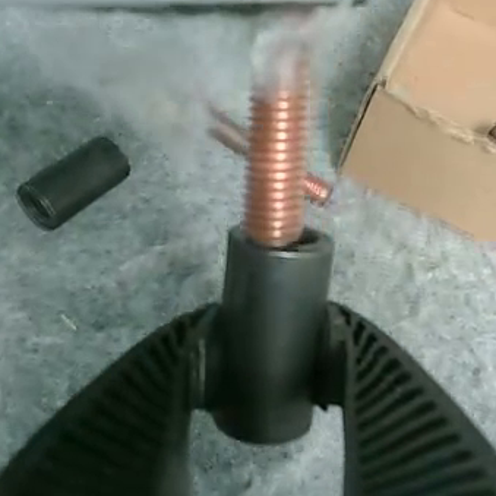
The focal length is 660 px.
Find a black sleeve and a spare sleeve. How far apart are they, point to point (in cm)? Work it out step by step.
Black sleeve: pixel (271, 281), depth ≈ 11.2 cm
Spare sleeve: pixel (73, 180), depth ≈ 21.7 cm
Difference in the image plane ≈ 7.3 cm
Depth difference = 21.7 − 11.2 = 10.5 cm
Distance = √(difference in the image plane² + depth difference²) = √(7.3² + 10.5²) = 12.8 cm
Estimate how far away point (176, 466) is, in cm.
8.7
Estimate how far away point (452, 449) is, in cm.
8.8
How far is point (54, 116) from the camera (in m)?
0.25
